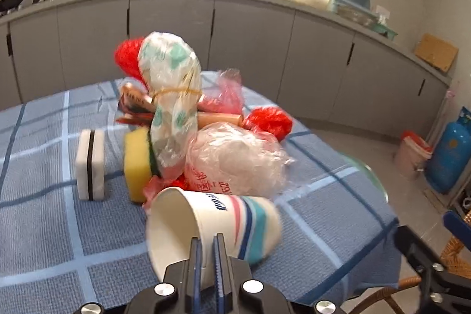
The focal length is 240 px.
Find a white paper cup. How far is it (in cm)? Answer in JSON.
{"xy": [229, 227], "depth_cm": 13.8}
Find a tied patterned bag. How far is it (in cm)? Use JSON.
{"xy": [171, 97], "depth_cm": 21.0}
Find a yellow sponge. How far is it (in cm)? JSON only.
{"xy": [136, 166], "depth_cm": 20.2}
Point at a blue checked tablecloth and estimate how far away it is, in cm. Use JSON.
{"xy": [14, 223], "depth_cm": 19.1}
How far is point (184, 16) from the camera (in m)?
0.97
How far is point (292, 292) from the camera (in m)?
0.17
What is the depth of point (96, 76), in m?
1.16
